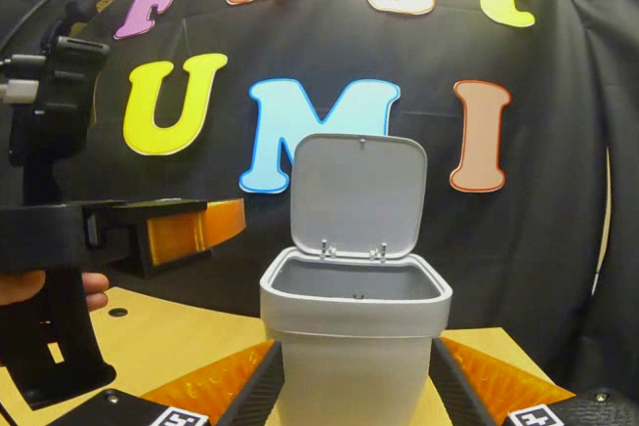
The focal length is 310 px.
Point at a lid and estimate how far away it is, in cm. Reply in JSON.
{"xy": [359, 172], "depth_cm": 43.8}
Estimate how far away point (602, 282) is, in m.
0.60
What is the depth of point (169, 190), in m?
0.67
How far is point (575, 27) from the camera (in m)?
0.59
